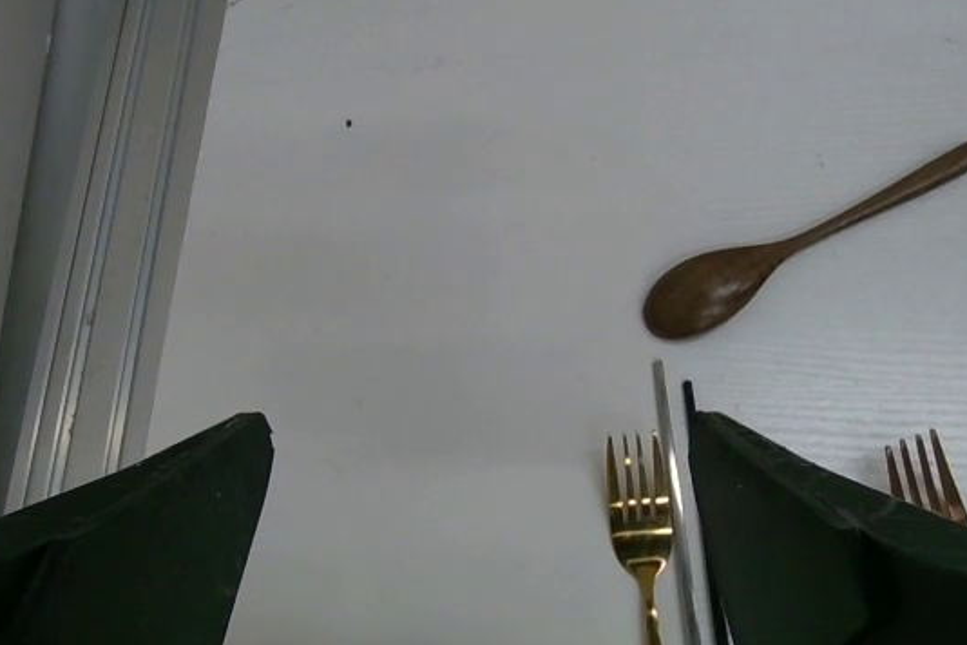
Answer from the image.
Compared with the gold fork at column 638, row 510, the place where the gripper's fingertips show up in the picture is higher.
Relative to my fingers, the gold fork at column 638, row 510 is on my right.
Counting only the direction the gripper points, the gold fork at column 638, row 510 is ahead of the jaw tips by 0.048 metres.
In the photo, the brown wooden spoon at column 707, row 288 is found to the right of the gripper.
